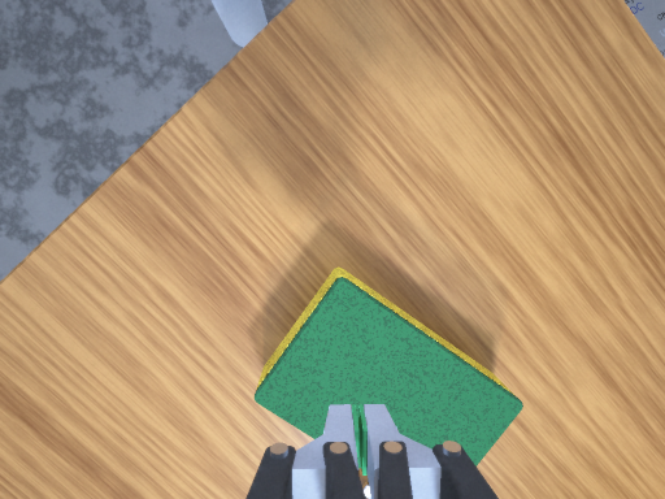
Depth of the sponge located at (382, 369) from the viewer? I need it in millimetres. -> The sponge located at (382, 369) sits about 181 mm away.
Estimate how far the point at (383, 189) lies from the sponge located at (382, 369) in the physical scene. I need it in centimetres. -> About 9.2 cm.
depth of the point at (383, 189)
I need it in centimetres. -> It's roughly 20.2 cm from the lens.
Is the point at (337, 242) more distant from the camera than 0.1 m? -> Yes
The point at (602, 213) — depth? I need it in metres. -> Approximately 0.209 m.
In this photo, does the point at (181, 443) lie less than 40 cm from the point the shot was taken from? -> Yes
